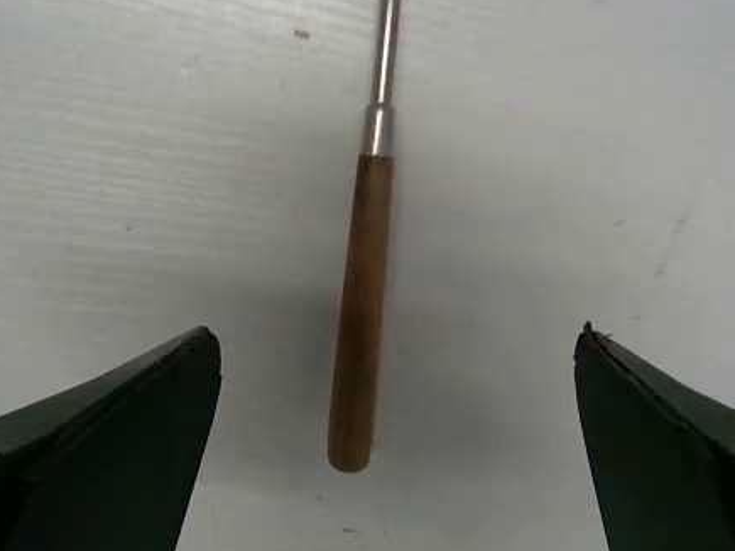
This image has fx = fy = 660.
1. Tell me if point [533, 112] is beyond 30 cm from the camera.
no
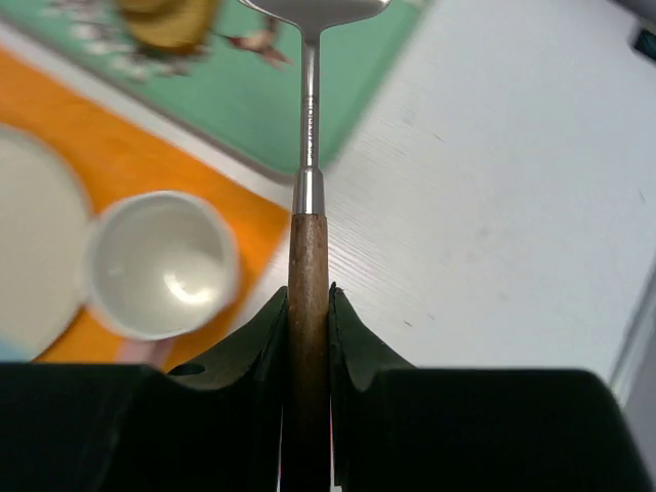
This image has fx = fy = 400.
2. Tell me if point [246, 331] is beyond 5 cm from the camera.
yes
